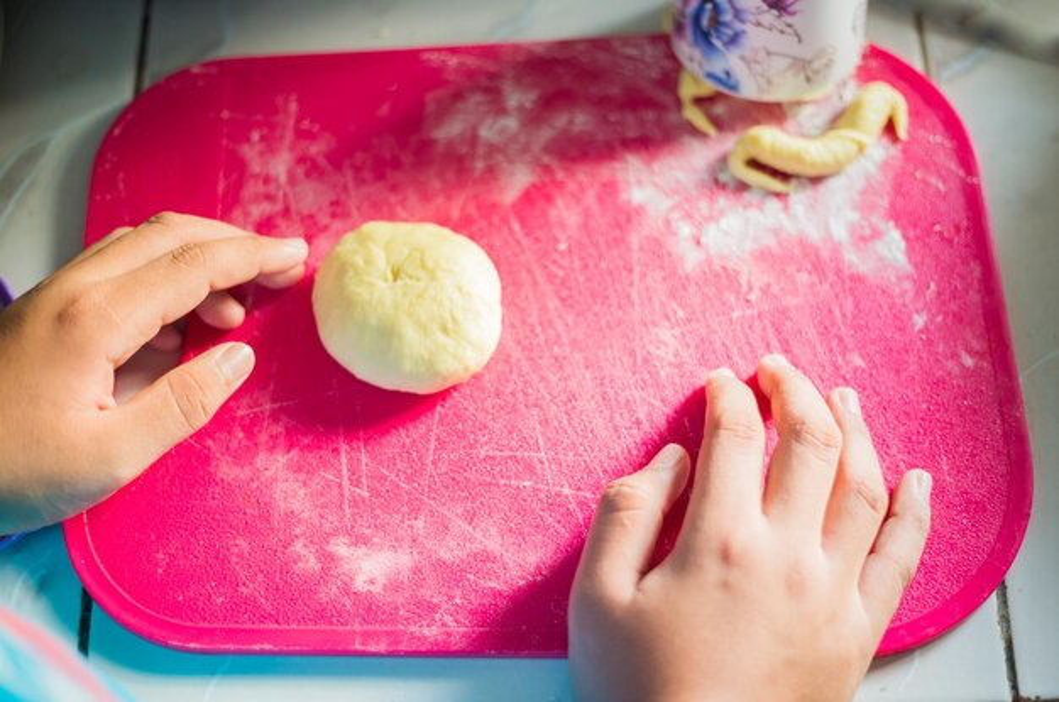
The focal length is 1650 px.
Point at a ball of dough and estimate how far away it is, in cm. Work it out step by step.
Position in the image: (408, 307)
Edges: (315, 283), (499, 329)
Apparent span = √((499 - 315)² + (329 - 283)²) = 190 px
True span ≈ 7.0 cm
Depth = focal length × true span / apparent span = 1650 × 7.0 / 190 = 60.8 cm
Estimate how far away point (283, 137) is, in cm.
66.9
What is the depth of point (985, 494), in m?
0.595
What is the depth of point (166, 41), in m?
0.708
